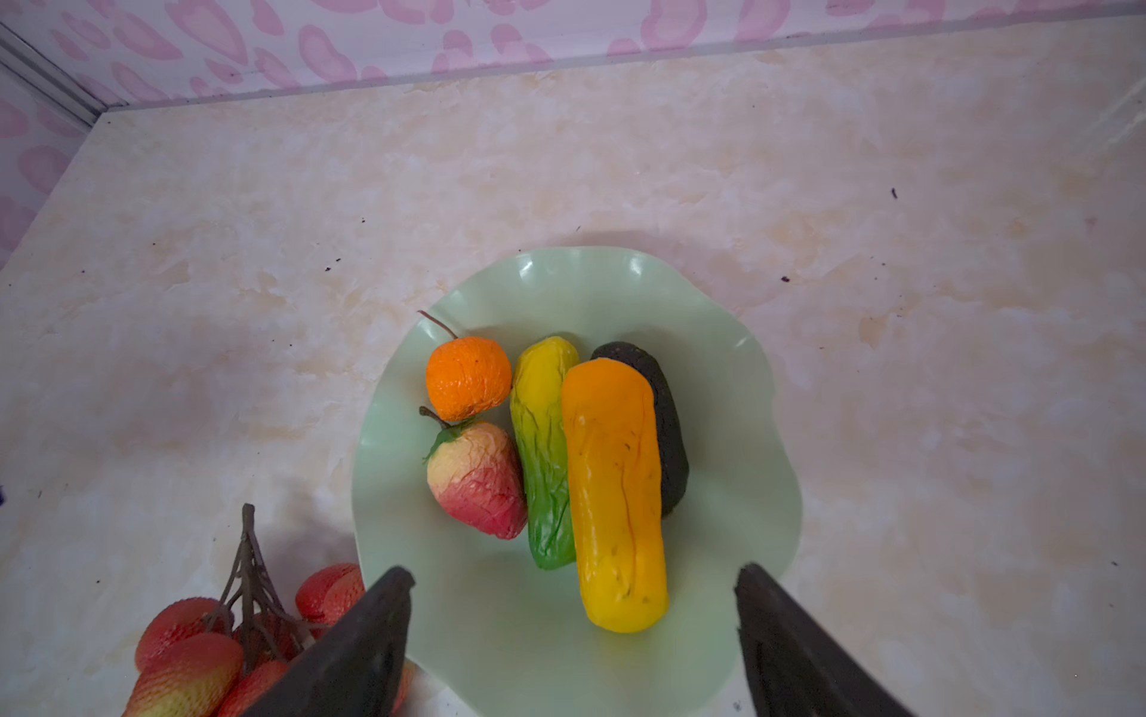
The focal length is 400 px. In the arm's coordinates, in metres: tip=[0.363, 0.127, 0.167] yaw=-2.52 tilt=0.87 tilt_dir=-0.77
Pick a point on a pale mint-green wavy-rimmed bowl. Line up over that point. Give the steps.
Pale mint-green wavy-rimmed bowl: pixel (503, 633)
Where the gripper would land: (607, 561)
Error right in the image: about -0.057 m
Error up in the image: about -0.034 m
Image right, in the arm's axes = (cos(yaw), sin(yaw)) = (cos(-2.52), sin(-2.52)) = (-0.813, -0.582)
Image up, in the arm's axes = (-sin(yaw), cos(yaw)) = (0.582, -0.813)
Move = error right * image right + error up * image up = -0.057 * (-0.813, -0.582) + (-0.034) * (0.582, -0.813) = (0.027, 0.061) m
Goal = tip + move = (0.363, 0.127) + (0.027, 0.061) = (0.390, 0.188) m
Distance to move = sqrt(0.027^2 + 0.061^2) = 0.067 m
Lined up to begin with (within 0.02 m)? 0.067 >= 0.02, so no
